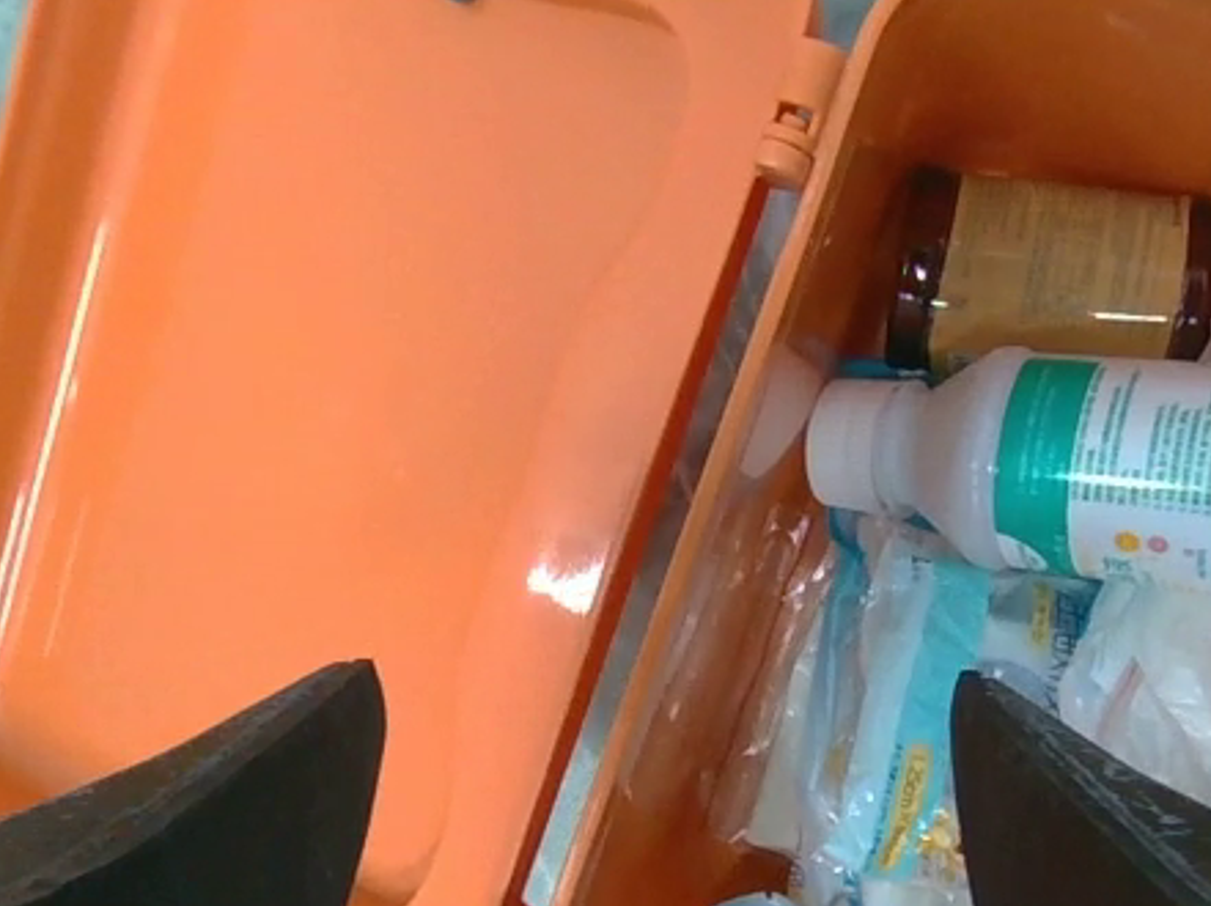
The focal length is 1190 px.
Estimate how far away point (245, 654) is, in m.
0.24
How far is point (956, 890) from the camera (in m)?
0.24
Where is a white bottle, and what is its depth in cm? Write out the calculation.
Position in the image: (1088, 468)
Edge pixels: (1064, 572), (1075, 358)
Span in the image = sqrt((1075 - 1064)^2 + (572 - 358)^2) = 214 px
True span: about 4.1 cm
Distance = focal length * true span / span in the image = 1190 * 4.1 / 214 = 22.8 cm
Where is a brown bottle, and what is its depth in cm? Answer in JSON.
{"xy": [1066, 270], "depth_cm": 24.2}
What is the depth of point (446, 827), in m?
0.21
